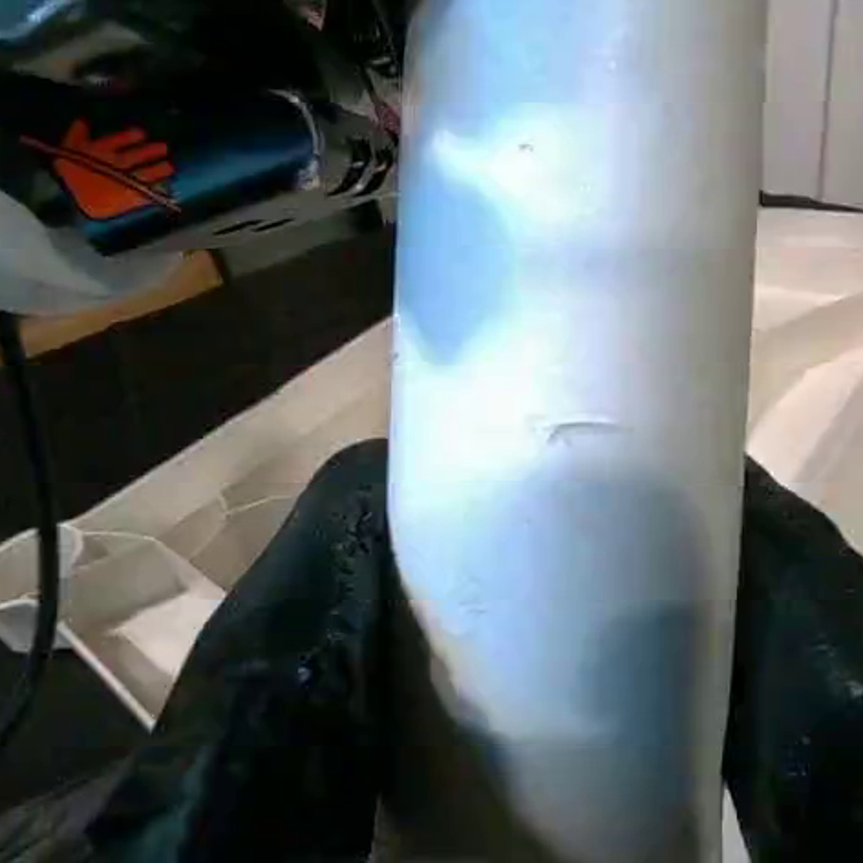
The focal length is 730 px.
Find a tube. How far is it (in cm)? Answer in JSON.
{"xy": [580, 185], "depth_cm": 7.1}
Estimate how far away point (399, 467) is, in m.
0.083
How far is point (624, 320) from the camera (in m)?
0.073
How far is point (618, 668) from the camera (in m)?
0.074
